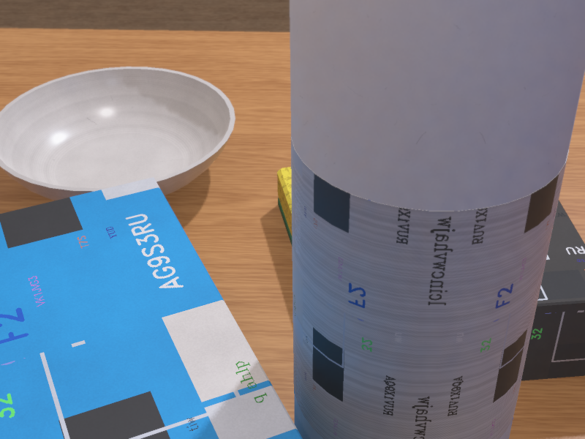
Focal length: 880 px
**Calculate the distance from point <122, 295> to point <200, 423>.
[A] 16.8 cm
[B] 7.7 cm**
B

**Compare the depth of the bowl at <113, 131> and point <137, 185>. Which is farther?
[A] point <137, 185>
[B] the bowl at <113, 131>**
B

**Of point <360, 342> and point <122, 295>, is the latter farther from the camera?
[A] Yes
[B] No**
A

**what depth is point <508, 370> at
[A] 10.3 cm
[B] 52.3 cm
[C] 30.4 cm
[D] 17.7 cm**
C

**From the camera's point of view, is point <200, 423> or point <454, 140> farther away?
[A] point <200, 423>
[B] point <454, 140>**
A

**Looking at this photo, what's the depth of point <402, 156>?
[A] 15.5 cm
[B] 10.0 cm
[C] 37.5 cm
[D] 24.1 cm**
D

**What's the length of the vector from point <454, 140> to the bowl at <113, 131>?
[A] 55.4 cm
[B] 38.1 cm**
B

